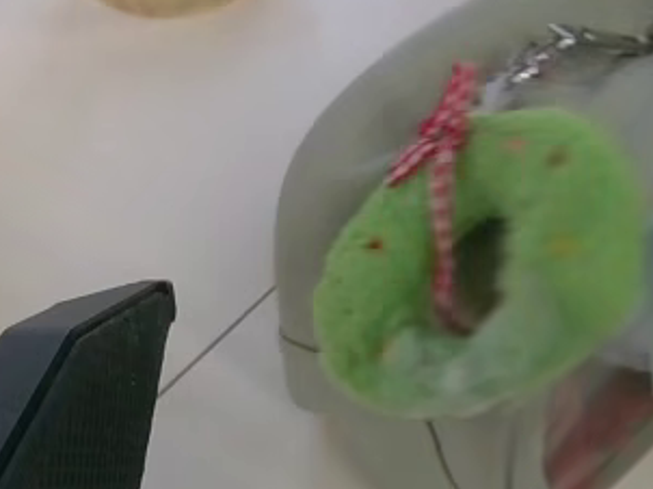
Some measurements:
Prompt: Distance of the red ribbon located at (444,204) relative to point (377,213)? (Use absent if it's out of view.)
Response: about 14 mm

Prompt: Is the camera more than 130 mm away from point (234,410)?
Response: yes

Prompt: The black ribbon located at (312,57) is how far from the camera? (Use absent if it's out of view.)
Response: absent

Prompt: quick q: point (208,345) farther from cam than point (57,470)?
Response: yes

